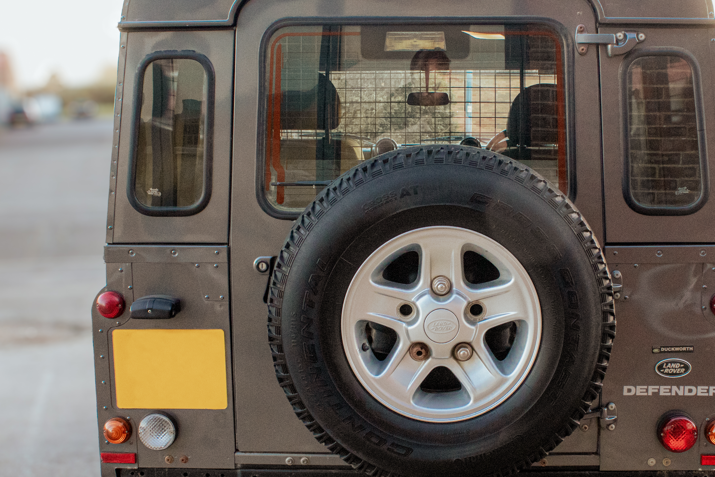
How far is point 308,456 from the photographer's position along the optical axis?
3.26m

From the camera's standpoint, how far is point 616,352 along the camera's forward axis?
3166mm

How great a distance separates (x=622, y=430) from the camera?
3.19m

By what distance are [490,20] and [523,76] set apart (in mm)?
212

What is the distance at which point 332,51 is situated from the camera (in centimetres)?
325

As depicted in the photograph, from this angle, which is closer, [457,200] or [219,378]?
[457,200]

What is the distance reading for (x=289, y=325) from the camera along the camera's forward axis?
9.29 feet

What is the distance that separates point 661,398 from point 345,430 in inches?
43.2

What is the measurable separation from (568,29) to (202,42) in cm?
119

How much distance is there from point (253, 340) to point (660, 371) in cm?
135

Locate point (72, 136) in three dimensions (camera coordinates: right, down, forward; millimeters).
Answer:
(-14428, -5133, 50699)

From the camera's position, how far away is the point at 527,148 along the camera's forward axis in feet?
10.5

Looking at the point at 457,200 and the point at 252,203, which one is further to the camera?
the point at 252,203

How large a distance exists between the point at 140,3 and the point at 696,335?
2.12 meters

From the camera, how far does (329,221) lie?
2789 millimetres

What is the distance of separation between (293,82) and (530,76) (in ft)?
2.57

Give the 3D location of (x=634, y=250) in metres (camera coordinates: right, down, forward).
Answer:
(0.90, 0.04, 3.15)

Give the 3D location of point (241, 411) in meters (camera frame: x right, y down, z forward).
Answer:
(-0.39, 0.58, 3.27)

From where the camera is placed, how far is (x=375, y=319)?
285 cm

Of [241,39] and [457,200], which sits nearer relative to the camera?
[457,200]

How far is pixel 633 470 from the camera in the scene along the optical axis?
126 inches
